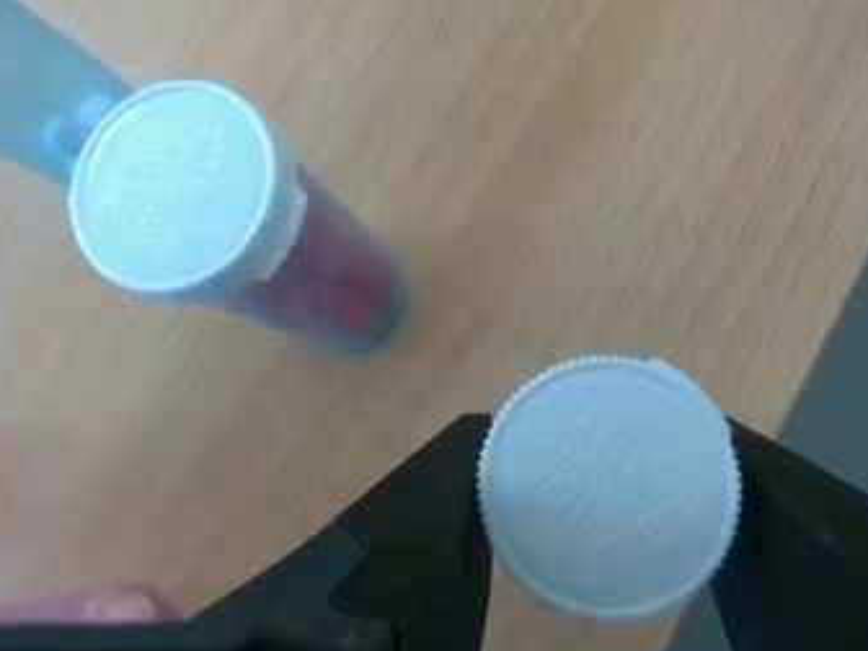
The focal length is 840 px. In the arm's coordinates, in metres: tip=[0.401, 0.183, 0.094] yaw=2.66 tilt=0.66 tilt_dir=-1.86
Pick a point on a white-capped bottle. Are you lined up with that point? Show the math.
White-capped bottle: pixel (608, 484)
Spot straight below the gripper: (598, 451)
Gap right in the image ≈ 0.002 m
Gap up in the image ≈ -0.006 m
Image right, in the arm's axes = (cos(yaw), sin(yaw)) = (cos(2.66), sin(2.66)) = (-0.886, 0.463)
Image up, in the arm's axes = (-sin(yaw), cos(yaw)) = (-0.463, -0.886)
Move = gap right · image right + gap up · image up = 0.002 · (-0.886, 0.463) + (-0.006) · (-0.463, -0.886) = (0.001, 0.006) m
Target = tip + move = (0.401, 0.183) + (0.001, 0.006) = (0.402, 0.189) m
Distance to move = √(0.001² + 0.006²) = 0.006 m
Lined up (within 0.02 m)? 0.006 < 0.02, so yes
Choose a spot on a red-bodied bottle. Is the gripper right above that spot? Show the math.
Red-bodied bottle: pixel (195, 207)
Spot straight below the gripper: (598, 451)
Gap right in the image ≈ -0.044 m
Gap up in the image ≈ 0.026 m
Image right, in the arm's axes = (cos(yaw), sin(yaw)) = (cos(2.66), sin(2.66)) = (-0.886, 0.463)
Image up, in the arm's axes = (-sin(yaw), cos(yaw)) = (-0.463, -0.886)
Move = gap right · image right + gap up · image up = -0.044 · (-0.886, 0.463) + 0.026 · (-0.463, -0.886) = (0.027, -0.043) m
Target = tip + move = (0.401, 0.183) + (0.027, -0.043) = (0.428, 0.140) m
Distance to move = √(0.027² + (-0.043)²) = 0.051 m
Lined up (within 0.02 m)? 0.051 ≥ 0.02, so no
